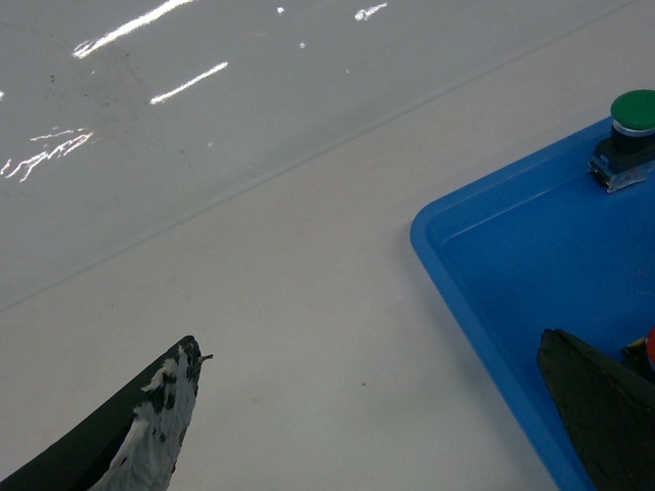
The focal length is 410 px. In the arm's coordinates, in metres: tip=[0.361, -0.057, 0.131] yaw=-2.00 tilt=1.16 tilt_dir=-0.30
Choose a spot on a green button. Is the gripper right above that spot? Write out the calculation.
Green button: pixel (634, 112)
Going straight down, the gripper lands at: (450, 468)
Offset right in the picture ≈ 0.168 m
Offset up in the picture ≈ 0.205 m
Picture right, in the arm's axes = (cos(yaw), sin(yaw)) = (cos(-2.00), sin(-2.00)) = (-0.416, -0.909)
Picture up, in the arm's axes = (-sin(yaw), cos(yaw)) = (0.909, -0.416)
Move = offset right · picture right + offset up · picture up = 0.168 · (-0.416, -0.909) + 0.205 · (0.909, -0.416) = (0.116, -0.238) m
Goal = tip + move = (0.361, -0.057) + (0.116, -0.238) = (0.477, -0.295) m
Distance to move = √(0.116² + (-0.238)²) = 0.265 m
Lined up (within 0.02 m)? 0.265 ≥ 0.02, so no
